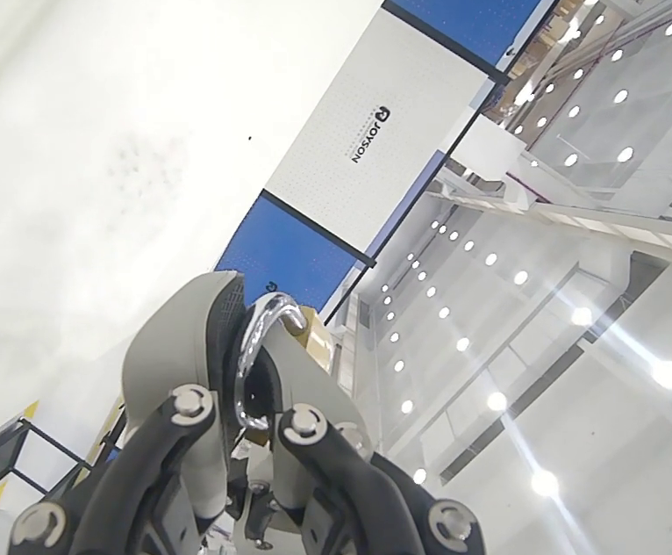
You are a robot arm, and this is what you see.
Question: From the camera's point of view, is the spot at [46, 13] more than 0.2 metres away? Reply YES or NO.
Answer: NO

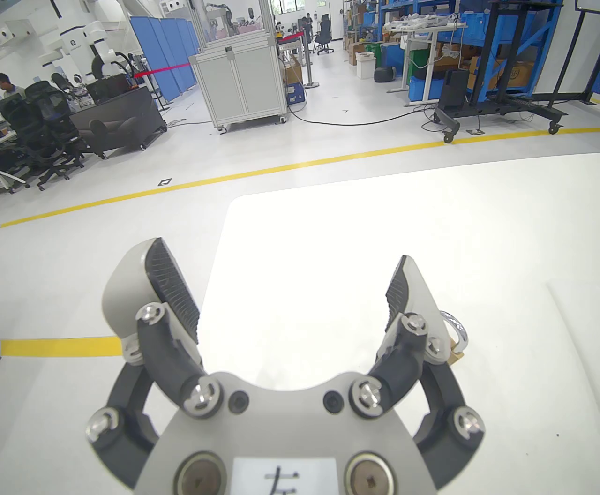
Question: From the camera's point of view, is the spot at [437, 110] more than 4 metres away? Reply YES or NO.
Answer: NO

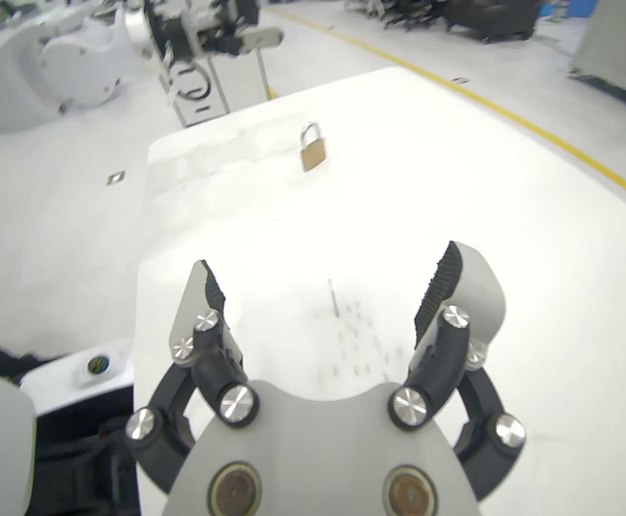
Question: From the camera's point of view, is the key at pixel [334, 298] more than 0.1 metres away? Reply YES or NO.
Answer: YES

